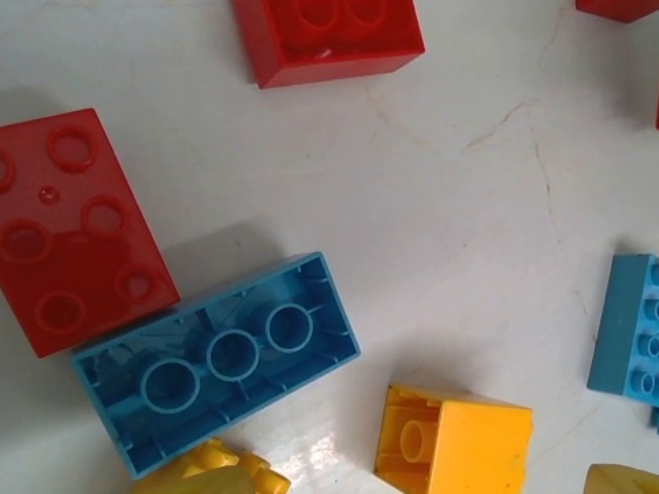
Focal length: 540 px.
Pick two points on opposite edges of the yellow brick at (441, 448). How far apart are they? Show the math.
Real size: about 4.8 cm
Edge pixels: (380, 440), (525, 459)
Size in the image = sqrt((525 - 380)^2 + (459 - 440)^2) = 146 px
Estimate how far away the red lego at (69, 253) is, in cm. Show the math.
Real size: about 4.6 cm
Edge pixels: (12, 125), (104, 329)
Size in the image = sqrt((104 - 12)^2 + (329 - 125)^2) = 224 px
Distance = focal length * real size / size in the image = 540 * 4.6 / 224 = 11.1 cm
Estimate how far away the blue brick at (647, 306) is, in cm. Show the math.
Real size: about 6.2 cm
Edge pixels: (629, 397), (657, 257)
Size in the image = sqrt((657 - 629)^2 + (397 - 257)^2) = 143 px
Distance = focal length * real size / size in the image = 540 * 6.2 / 143 = 23.4 cm
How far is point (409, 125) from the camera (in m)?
0.187
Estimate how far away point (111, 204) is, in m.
0.121
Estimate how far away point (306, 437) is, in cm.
16.8
